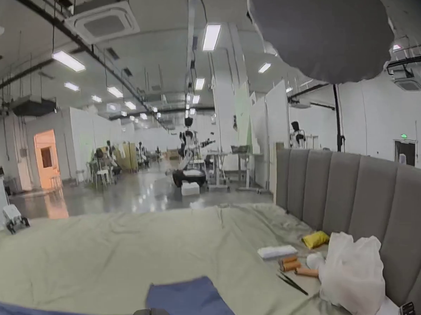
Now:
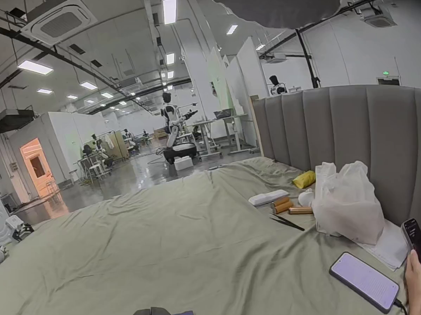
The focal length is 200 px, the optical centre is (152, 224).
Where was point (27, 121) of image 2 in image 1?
[47, 111]
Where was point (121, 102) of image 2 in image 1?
[142, 115]
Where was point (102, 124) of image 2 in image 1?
[118, 132]
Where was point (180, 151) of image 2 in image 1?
[189, 177]
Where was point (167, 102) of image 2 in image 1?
[187, 126]
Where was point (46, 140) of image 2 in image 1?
[61, 134]
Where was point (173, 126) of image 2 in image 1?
[189, 150]
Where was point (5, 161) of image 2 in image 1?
[16, 145]
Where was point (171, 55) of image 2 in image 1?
[201, 81]
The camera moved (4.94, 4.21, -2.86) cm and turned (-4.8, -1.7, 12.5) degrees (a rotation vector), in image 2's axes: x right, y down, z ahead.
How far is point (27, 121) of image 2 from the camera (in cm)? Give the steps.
In image 1: (47, 111)
Lens distortion: too large to triangulate
Depth ≈ 602.0 cm
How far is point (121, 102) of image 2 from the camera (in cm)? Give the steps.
In image 1: (142, 115)
Lens distortion: too large to triangulate
Depth ≈ 658.8 cm
